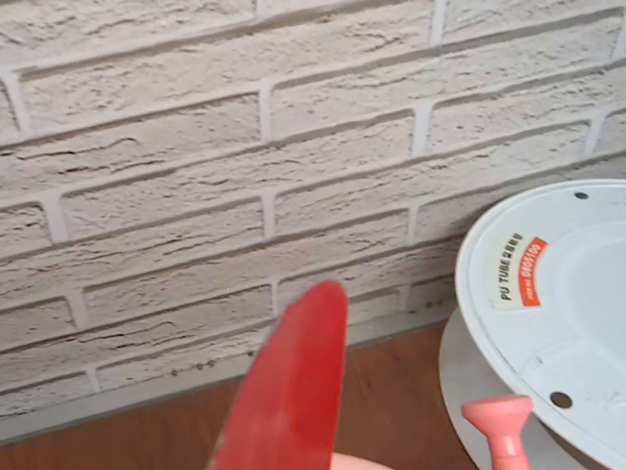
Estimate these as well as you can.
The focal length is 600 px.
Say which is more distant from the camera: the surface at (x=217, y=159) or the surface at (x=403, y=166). surface at (x=403, y=166)
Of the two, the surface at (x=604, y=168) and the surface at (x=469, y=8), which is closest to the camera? surface at (x=469, y=8)
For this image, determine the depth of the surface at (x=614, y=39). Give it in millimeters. 537
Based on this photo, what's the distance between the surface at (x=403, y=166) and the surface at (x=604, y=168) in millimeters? 215
